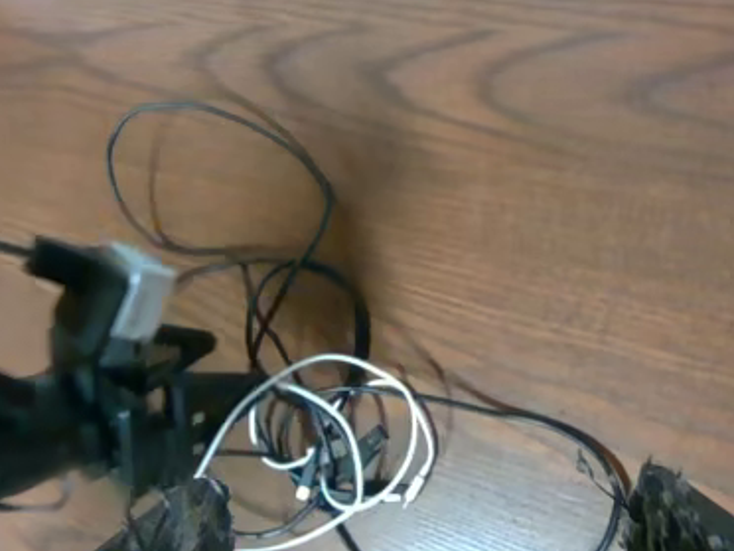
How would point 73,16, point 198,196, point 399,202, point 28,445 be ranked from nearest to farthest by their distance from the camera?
point 28,445
point 399,202
point 198,196
point 73,16

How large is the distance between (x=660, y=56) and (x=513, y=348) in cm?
21.0

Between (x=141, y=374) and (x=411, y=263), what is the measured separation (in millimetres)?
198

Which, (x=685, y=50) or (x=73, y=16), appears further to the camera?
(x=73, y=16)

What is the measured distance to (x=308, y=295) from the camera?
50.1 centimetres

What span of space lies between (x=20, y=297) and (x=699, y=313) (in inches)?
24.87

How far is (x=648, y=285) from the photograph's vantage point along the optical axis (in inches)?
14.97

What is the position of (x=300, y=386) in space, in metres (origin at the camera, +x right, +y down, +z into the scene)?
(-0.048, 0.082, 0.475)

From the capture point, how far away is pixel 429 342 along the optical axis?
0.44m

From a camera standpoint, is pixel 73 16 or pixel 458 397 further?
pixel 73 16

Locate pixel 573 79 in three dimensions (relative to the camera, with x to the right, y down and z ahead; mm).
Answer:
(140, -132, 429)

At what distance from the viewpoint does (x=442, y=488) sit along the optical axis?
1.374 ft

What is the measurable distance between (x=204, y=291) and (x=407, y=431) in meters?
0.22

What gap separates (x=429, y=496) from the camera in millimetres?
422

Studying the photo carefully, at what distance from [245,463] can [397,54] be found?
339 millimetres

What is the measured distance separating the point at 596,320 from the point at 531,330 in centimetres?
4.2

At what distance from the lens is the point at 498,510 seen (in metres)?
0.40

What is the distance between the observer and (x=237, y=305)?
534 millimetres

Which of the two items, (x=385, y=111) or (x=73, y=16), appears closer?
(x=385, y=111)

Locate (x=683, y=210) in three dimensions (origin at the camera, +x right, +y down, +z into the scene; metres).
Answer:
(0.193, -0.040, 0.379)

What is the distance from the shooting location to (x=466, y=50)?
47.4 centimetres

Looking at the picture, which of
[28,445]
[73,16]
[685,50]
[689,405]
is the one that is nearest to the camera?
[28,445]

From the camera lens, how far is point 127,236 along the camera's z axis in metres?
0.61
